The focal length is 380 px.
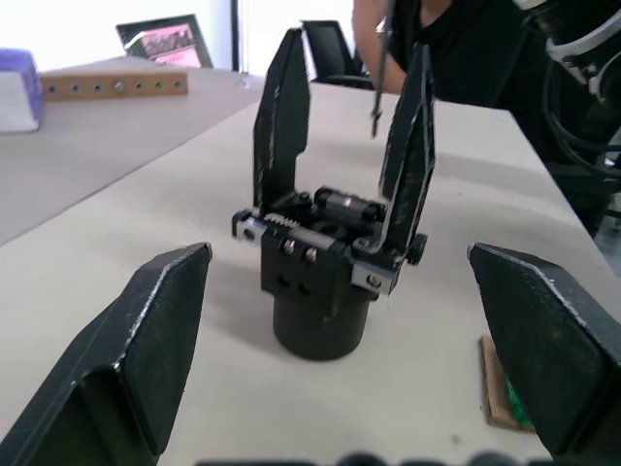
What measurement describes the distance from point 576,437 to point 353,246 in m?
0.095

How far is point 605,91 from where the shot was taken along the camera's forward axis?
289 millimetres

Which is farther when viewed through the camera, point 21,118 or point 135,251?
point 21,118

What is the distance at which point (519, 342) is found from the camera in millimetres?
77

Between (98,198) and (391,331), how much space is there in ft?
0.793

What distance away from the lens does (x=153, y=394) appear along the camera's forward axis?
0.066 meters

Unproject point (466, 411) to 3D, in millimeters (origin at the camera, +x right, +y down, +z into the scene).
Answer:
(69, 78, 162)

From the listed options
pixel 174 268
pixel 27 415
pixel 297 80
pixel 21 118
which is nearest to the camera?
pixel 27 415

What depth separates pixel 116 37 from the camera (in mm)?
850

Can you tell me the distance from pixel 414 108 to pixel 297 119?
54mm

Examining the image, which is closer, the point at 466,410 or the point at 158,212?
the point at 466,410

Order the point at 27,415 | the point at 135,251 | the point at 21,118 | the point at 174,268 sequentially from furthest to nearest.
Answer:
the point at 21,118
the point at 135,251
the point at 174,268
the point at 27,415

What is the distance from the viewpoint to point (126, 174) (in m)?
0.335

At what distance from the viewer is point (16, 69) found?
1.249ft

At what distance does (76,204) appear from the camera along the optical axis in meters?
0.292

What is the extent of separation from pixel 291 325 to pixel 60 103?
0.487 m

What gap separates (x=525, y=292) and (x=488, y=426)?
0.364ft

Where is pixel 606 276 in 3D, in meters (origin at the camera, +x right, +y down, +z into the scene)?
(0.204, 0.031, 0.251)

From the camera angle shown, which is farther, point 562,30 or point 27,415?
point 562,30

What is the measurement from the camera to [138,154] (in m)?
0.370

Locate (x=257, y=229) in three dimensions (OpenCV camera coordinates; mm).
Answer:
(-21, -1, 161)

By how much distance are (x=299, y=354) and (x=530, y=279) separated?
0.413 ft

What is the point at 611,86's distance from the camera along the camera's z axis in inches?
11.17
